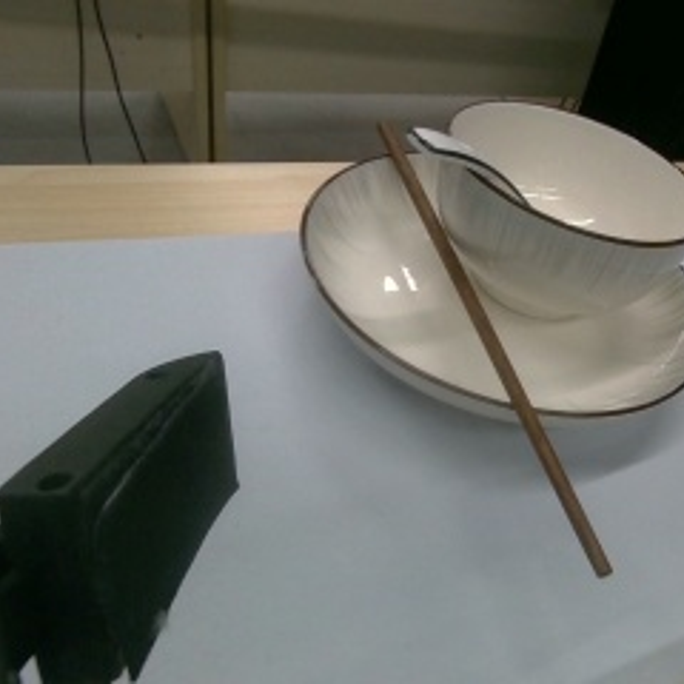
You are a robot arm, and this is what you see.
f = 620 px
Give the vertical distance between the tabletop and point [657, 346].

0.015 meters

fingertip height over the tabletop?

0.100 meters

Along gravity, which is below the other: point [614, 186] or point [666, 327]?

point [666, 327]

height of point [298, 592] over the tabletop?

0.000 meters

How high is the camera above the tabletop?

0.180 meters

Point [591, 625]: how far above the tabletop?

0.000 meters

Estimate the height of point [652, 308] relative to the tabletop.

0.018 meters

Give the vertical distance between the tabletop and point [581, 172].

0.052 meters

